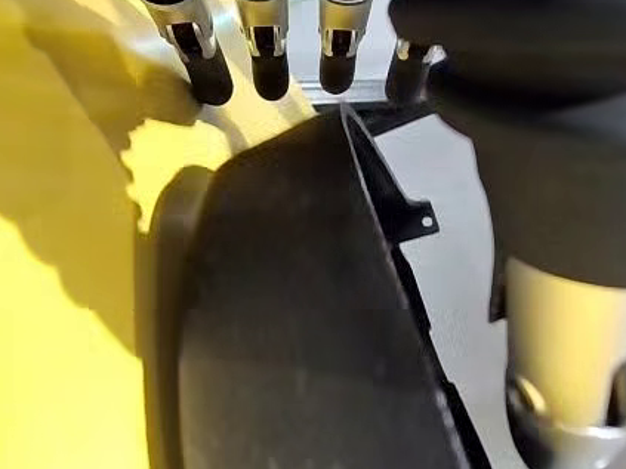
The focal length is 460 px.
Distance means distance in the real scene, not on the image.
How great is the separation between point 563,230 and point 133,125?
0.351 ft

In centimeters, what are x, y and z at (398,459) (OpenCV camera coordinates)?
(1.5, 3.9, 8.2)

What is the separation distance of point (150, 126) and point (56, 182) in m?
0.044

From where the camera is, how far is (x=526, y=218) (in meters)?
0.064

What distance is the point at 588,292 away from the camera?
0.220 ft

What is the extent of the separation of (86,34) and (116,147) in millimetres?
32

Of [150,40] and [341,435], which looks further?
[150,40]

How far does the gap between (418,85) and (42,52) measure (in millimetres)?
105

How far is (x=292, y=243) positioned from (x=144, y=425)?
0.161ft

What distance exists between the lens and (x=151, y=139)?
0.130 metres

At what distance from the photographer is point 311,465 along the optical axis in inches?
3.44

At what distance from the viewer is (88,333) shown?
0.089 m

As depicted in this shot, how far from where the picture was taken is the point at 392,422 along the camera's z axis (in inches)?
3.34

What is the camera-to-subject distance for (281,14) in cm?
13.1

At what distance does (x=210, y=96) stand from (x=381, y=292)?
0.105 m

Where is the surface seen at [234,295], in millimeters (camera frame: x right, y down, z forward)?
(-18, 14, 108)

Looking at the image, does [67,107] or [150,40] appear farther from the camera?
[150,40]

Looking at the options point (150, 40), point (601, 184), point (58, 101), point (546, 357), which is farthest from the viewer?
point (150, 40)

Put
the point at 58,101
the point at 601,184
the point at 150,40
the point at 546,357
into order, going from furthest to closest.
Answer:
the point at 150,40 → the point at 58,101 → the point at 546,357 → the point at 601,184

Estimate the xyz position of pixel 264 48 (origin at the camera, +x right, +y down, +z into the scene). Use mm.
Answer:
(-15, -58, 141)

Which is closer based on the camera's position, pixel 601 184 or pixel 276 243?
pixel 601 184

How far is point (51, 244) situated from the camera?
0.286 ft

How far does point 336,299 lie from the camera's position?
98mm
